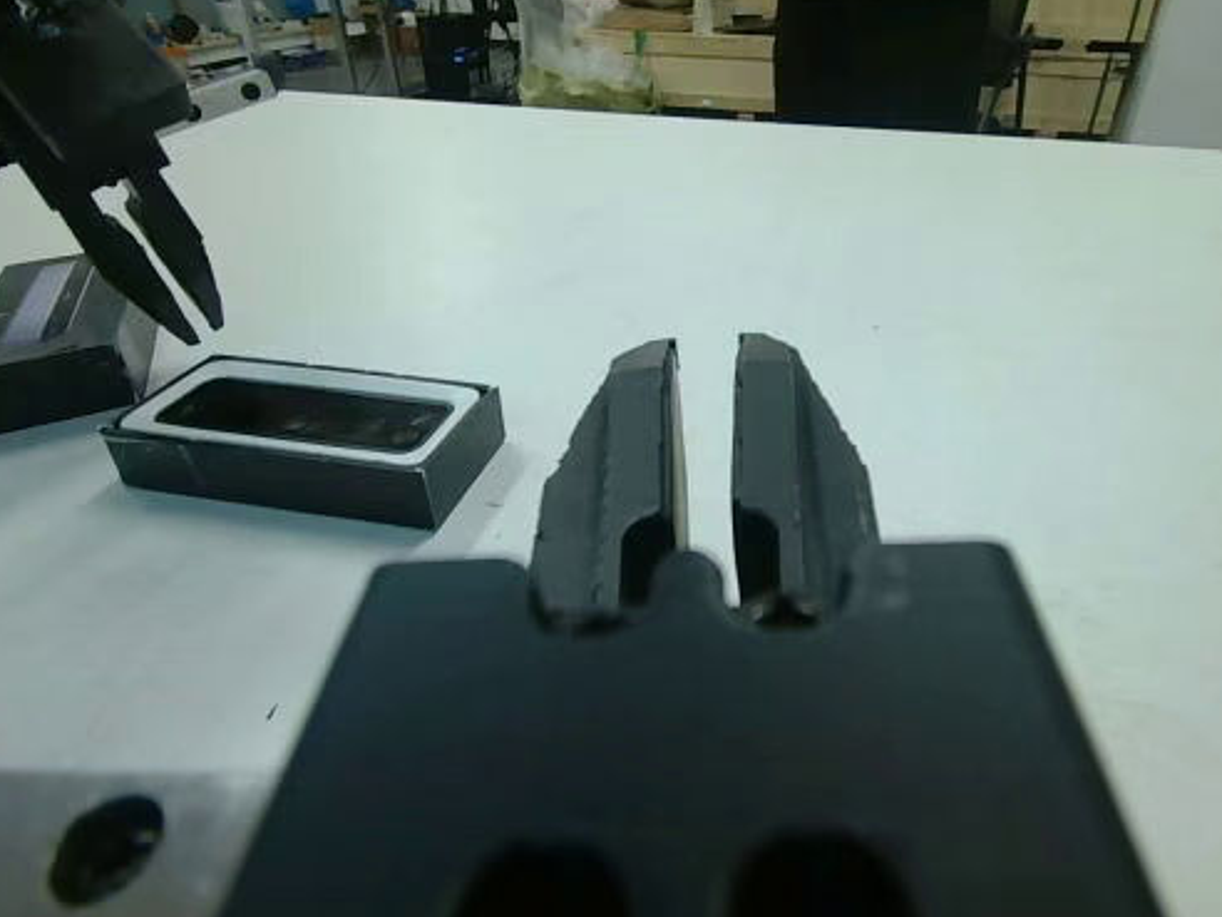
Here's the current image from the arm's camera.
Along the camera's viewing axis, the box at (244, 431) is 223 millimeters out.
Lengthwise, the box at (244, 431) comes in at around 111 millimeters.
